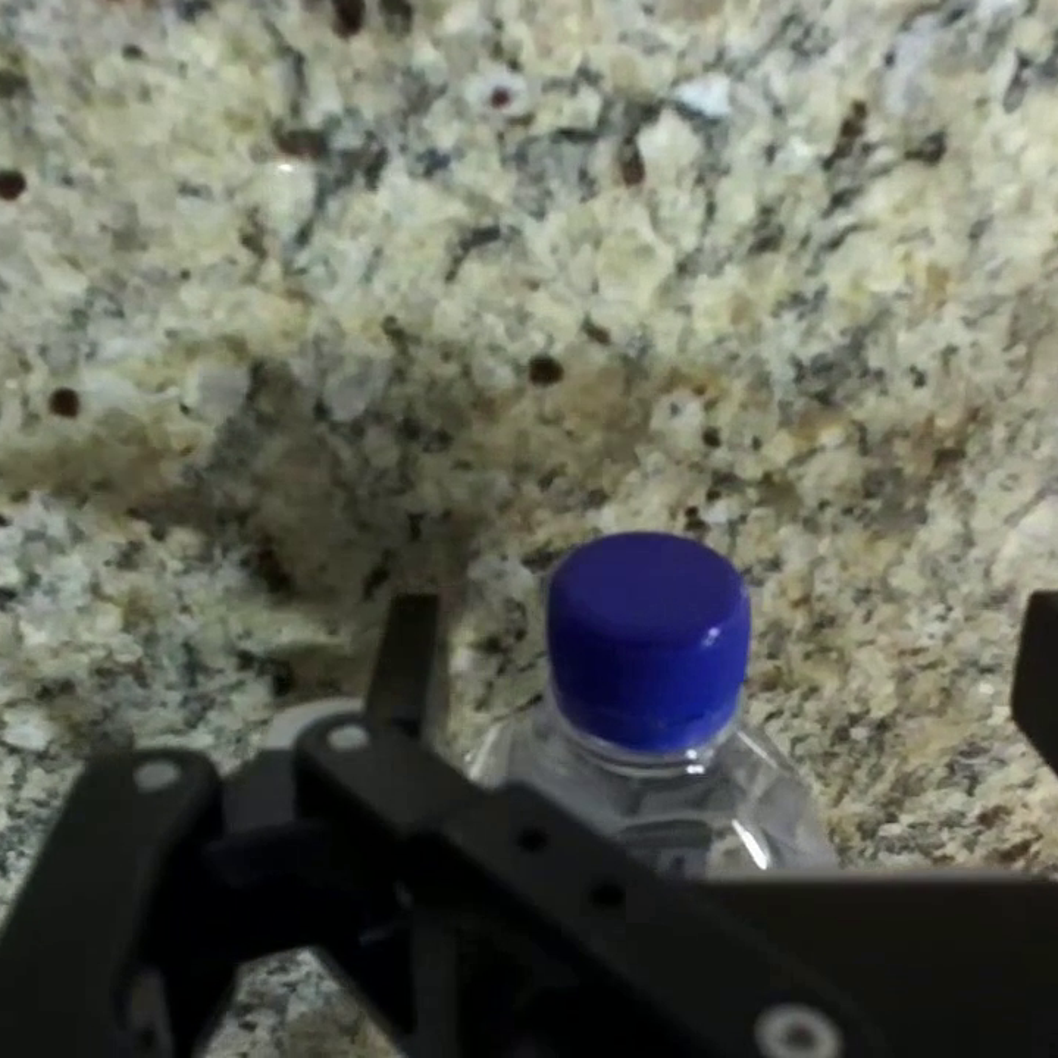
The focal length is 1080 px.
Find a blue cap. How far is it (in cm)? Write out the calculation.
Position in the image: (645, 597)
Opposite edges: (648, 532), (648, 751)
Span in pixels = 751 - 532 = 219 px
Actual span ≈ 3.3 cm
Depth = focal length · actual span / span in pixels = 1080 · 3.3 / 219 = 16.3 cm
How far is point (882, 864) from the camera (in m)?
0.250
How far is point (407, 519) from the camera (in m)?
0.186
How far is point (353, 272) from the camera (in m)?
0.162
